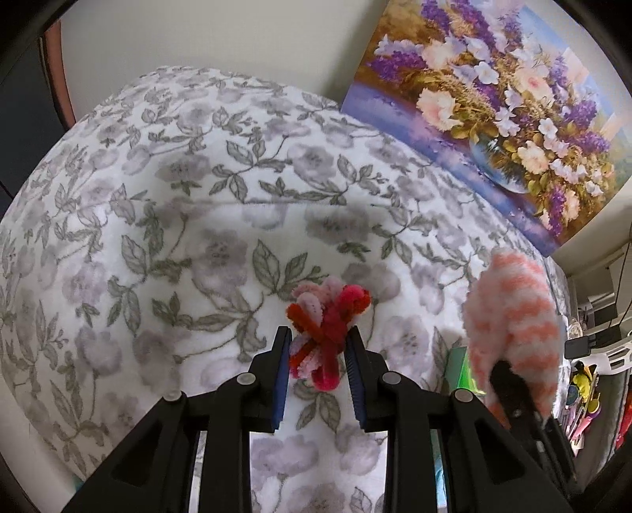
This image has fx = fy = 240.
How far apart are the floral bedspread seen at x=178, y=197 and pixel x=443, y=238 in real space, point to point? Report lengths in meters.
Roughly 0.344 m.
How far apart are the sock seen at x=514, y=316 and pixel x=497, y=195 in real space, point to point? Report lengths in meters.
Roughly 0.405 m.
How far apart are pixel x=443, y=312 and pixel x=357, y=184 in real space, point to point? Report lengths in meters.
Roughly 0.199 m.
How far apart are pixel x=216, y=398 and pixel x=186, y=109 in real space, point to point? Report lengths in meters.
Roughly 0.429 m.
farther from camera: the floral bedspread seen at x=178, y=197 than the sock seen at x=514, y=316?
yep
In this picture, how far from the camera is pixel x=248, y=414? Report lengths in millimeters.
63 mm from the camera.
